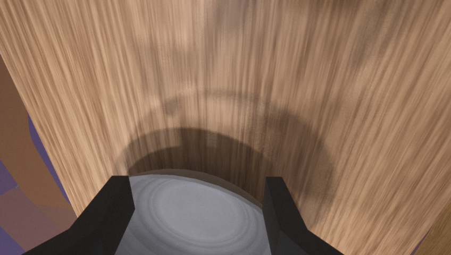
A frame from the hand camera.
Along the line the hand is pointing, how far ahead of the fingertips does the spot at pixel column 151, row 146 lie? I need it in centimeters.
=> 7.0 cm or so.
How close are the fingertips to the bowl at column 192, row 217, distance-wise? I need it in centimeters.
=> My estimate: 11.2 cm.
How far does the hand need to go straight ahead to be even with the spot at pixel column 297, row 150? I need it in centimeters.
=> Approximately 5.2 cm.
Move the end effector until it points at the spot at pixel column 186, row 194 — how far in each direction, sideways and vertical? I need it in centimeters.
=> Needs 1.9 cm to the left and 6.0 cm down to point at the spot at pixel column 186, row 194.
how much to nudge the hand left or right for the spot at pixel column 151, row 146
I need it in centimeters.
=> Probably 4.3 cm to the left.
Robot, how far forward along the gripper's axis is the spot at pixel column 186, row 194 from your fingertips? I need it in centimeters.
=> 6.6 cm.
